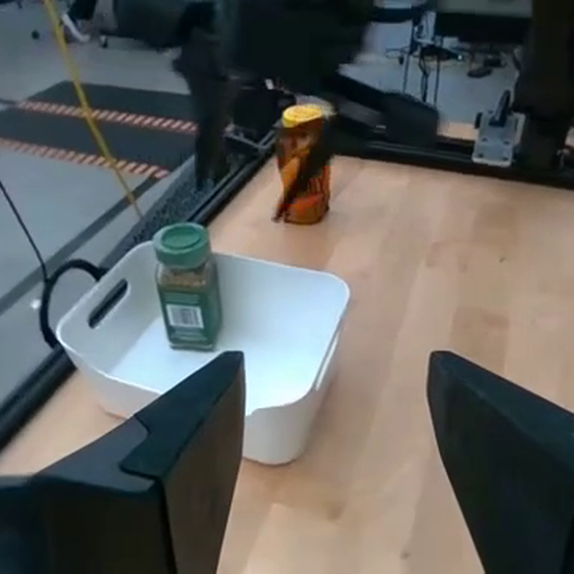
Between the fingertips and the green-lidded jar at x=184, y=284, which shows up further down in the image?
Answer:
the fingertips
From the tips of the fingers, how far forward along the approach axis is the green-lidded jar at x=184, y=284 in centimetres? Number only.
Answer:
29.6
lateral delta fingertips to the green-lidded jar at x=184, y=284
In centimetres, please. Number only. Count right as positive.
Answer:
-9.5
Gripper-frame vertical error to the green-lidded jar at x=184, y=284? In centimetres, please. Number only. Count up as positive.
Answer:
-8.1
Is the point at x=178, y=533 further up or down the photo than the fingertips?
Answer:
down
